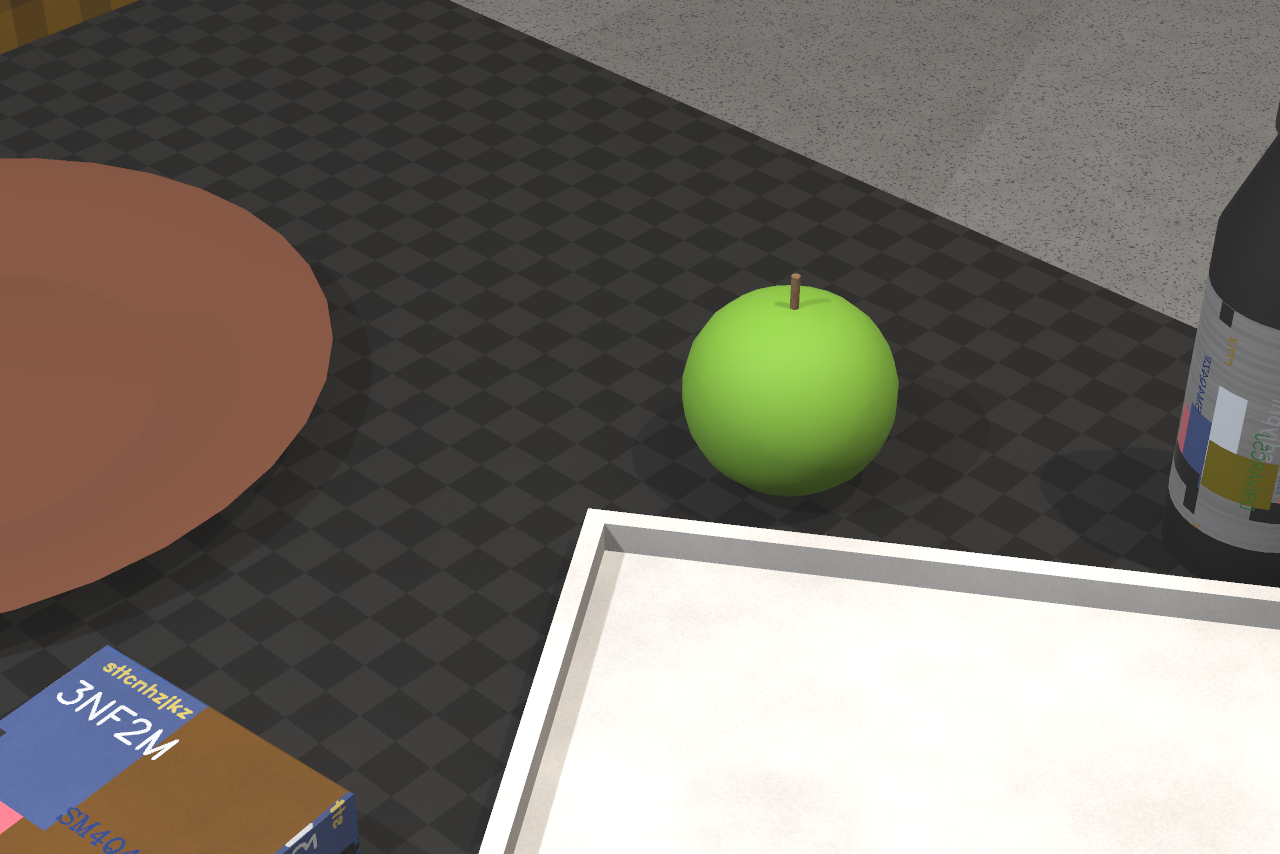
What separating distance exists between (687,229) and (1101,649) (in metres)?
0.235

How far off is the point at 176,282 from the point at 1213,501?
0.326m

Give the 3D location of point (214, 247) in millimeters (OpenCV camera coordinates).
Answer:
(-136, -58, 696)

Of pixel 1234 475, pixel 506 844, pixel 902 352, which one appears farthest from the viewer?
pixel 902 352

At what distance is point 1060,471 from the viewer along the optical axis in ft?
2.051

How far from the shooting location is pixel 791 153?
773mm

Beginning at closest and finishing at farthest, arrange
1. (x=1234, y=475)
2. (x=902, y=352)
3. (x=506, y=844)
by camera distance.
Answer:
1. (x=506, y=844)
2. (x=1234, y=475)
3. (x=902, y=352)

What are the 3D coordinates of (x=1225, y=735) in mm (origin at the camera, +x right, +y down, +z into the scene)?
(144, 76, 535)

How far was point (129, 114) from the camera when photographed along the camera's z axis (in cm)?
79.5

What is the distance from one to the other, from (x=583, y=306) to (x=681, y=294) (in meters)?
0.032

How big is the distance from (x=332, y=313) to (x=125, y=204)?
0.280 feet

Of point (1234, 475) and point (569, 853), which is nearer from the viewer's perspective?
point (569, 853)

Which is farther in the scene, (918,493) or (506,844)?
(918,493)

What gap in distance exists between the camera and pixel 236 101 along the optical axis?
803 millimetres

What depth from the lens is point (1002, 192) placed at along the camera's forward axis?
2562 mm

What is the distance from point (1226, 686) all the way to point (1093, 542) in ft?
0.213

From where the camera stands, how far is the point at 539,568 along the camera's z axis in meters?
0.590

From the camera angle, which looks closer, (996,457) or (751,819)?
(751,819)

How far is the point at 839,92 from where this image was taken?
2762mm

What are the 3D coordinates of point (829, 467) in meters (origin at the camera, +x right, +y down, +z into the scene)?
(0.052, 0.011, 0.590)

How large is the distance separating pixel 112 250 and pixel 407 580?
187mm

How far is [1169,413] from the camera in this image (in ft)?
2.126

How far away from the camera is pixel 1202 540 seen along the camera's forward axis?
0.581m
